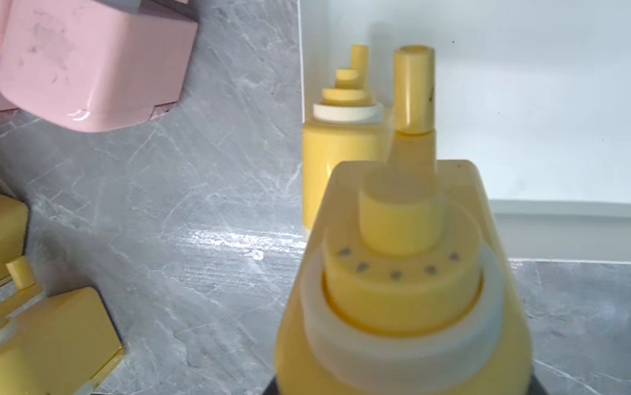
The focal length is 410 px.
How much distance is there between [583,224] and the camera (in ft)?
0.81

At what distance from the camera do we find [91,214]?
34.5 cm

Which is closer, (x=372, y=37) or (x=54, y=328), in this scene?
(x=372, y=37)

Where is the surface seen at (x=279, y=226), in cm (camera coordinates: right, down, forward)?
(-2.2, 1.8, 31.1)

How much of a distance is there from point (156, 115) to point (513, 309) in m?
0.25

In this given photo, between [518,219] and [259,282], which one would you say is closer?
[518,219]

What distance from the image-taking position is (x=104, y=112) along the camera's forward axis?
232 mm

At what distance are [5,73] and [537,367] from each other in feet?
1.19

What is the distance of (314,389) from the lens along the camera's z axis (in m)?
0.07

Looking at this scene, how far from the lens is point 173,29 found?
0.827ft

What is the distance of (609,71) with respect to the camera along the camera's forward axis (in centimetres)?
22.2

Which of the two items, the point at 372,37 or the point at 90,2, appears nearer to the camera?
the point at 90,2

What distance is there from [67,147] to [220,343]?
17.1 centimetres

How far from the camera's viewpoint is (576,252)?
22.7 cm

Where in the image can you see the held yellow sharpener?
(402, 335)

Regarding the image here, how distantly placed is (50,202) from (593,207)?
0.39 m

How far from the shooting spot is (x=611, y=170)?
239mm

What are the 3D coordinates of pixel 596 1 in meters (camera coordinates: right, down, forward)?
(0.171, -0.111, 0.213)
